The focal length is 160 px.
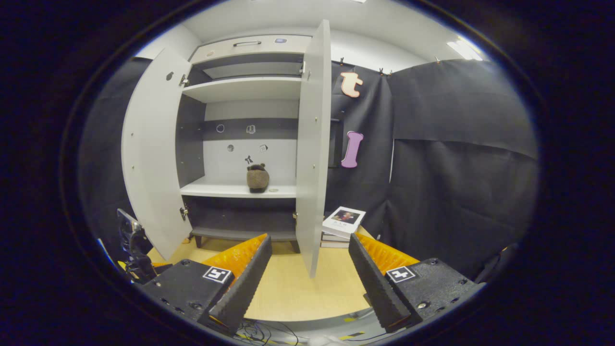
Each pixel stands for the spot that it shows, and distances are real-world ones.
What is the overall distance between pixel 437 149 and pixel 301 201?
90.0 cm

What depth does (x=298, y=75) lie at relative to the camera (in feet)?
2.14

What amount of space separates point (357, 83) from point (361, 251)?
1.33 metres

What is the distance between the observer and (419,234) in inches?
31.93

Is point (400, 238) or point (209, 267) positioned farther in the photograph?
point (400, 238)

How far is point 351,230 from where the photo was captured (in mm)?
652

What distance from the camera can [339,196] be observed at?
1.15 metres

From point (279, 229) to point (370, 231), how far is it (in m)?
1.03

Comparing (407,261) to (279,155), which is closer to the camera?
(407,261)

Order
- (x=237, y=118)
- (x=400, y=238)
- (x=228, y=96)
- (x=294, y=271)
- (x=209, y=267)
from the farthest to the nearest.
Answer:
(x=400, y=238) → (x=237, y=118) → (x=228, y=96) → (x=294, y=271) → (x=209, y=267)

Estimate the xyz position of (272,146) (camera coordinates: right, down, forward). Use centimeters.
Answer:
(-17.6, -16.9, 73.6)

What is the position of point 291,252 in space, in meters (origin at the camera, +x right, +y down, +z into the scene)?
(-0.071, 0.377, 0.595)

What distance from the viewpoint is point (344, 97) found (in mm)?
1001

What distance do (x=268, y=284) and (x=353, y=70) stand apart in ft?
5.38

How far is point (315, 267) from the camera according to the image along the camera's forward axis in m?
0.34

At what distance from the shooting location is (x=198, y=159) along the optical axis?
24.08 inches

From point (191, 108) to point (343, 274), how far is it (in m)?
1.02

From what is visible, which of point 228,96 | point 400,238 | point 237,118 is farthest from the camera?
point 400,238

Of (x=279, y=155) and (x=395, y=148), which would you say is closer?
(x=279, y=155)

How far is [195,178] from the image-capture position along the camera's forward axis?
58.7 cm

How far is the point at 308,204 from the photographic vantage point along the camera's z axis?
1.150 feet

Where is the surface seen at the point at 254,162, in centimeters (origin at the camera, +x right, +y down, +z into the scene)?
(-27.0, -8.0, 73.7)

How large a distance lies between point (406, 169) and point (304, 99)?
967 millimetres
